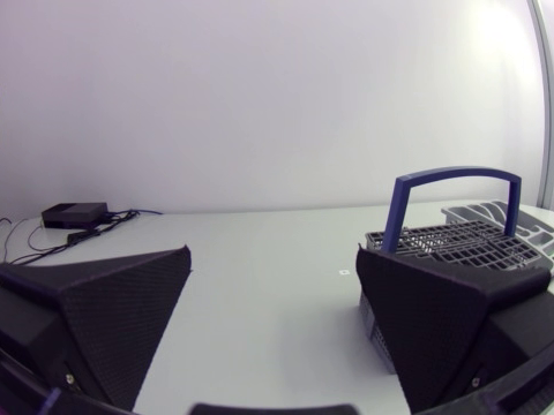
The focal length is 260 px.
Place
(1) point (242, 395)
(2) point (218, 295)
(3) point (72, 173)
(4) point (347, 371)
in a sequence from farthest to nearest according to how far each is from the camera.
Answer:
1. (3) point (72, 173)
2. (2) point (218, 295)
3. (4) point (347, 371)
4. (1) point (242, 395)

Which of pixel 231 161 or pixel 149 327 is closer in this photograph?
pixel 149 327

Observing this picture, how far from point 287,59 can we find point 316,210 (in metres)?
0.47

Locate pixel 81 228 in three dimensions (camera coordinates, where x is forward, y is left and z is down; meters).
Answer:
(0.644, 0.603, 0.079)

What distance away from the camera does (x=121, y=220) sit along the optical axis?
28.12 inches

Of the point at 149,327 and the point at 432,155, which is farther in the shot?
the point at 432,155

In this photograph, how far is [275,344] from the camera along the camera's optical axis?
11.79 inches

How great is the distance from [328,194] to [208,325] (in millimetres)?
584

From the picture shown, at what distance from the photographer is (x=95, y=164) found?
73.2 cm

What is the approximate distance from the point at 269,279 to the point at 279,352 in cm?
17.1

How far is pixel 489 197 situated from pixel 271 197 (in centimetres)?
94.8

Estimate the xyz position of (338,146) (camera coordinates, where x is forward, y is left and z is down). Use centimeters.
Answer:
(76.7, -18.9, -18.3)

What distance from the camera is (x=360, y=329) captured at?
31.3 cm

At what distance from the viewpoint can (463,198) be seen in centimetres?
85.4

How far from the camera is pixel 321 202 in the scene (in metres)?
0.82

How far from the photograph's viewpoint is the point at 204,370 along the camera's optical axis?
25.3 centimetres

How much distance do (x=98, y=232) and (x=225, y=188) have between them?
1.353 feet

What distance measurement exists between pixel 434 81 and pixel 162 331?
98.7cm

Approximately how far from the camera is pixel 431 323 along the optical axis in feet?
0.19

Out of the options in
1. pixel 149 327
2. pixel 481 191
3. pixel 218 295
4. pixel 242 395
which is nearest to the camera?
pixel 149 327

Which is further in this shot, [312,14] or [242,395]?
[312,14]

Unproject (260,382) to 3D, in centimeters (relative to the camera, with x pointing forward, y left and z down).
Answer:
(24.1, 1.7, 19.3)

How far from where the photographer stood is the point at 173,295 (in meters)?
0.09
